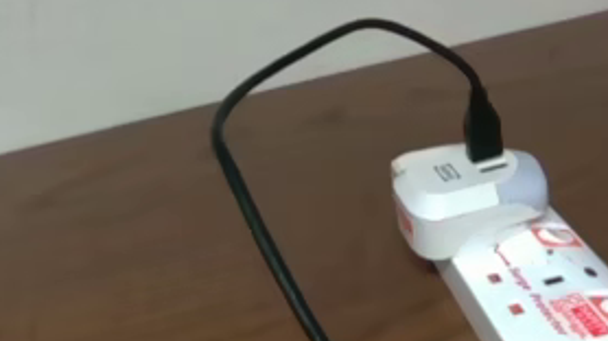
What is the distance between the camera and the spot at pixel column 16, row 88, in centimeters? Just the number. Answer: 58.3
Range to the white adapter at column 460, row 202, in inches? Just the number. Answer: 13.4
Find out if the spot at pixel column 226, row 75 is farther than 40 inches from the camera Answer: No.
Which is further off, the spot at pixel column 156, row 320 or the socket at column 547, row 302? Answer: spot at pixel column 156, row 320
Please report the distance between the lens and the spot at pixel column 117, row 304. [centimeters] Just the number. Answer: 39.4
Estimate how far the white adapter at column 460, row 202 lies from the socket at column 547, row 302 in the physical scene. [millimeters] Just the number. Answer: 60
